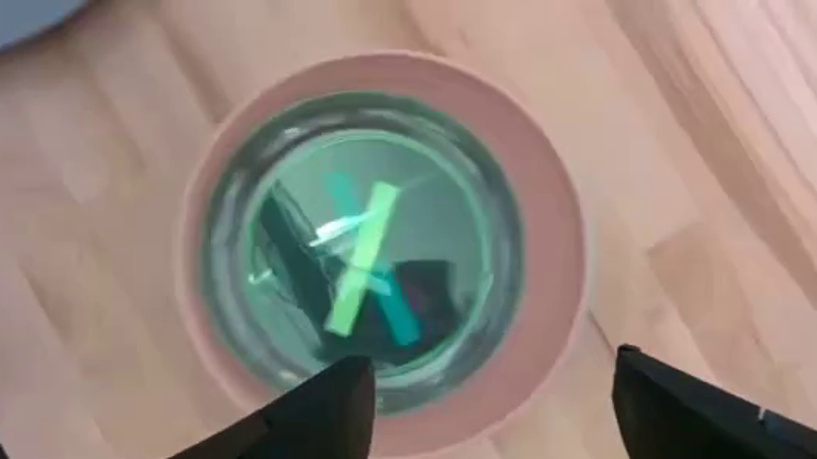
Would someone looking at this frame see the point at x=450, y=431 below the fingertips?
Yes.
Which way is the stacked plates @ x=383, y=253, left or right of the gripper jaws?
Left.
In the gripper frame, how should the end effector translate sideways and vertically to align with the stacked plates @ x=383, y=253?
46 mm to the left and 20 mm down.
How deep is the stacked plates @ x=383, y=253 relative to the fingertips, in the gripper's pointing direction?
147 mm.
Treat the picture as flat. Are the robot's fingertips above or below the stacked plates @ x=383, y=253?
Below.
